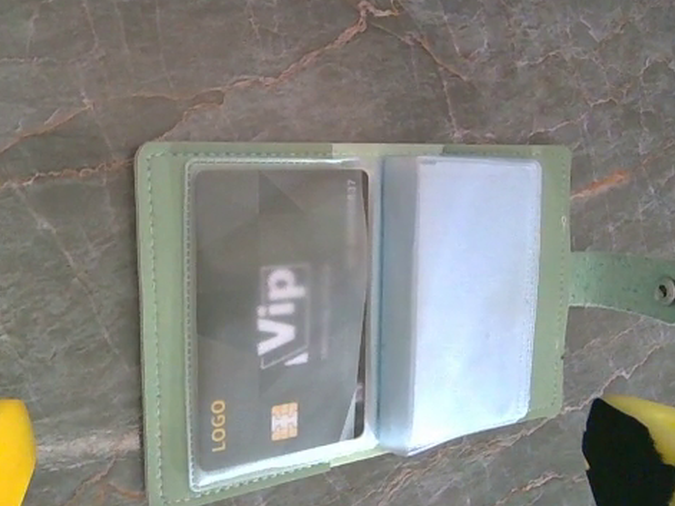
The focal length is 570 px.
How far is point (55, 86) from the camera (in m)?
0.143
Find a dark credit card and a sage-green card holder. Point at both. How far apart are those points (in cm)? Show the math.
Dark credit card: pixel (281, 238), depth ≈ 16.1 cm
Sage-green card holder: pixel (351, 303), depth ≈ 17.2 cm
Difference in the image plane ≈ 2.9 cm
Depth difference = 17.2 - 16.1 = 1.1 cm
Straight-line distance = √(difference in the image plane² + depth difference²) = √(2.9² + 1.1²) = 3.1 cm
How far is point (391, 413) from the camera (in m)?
0.182
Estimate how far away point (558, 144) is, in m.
0.216
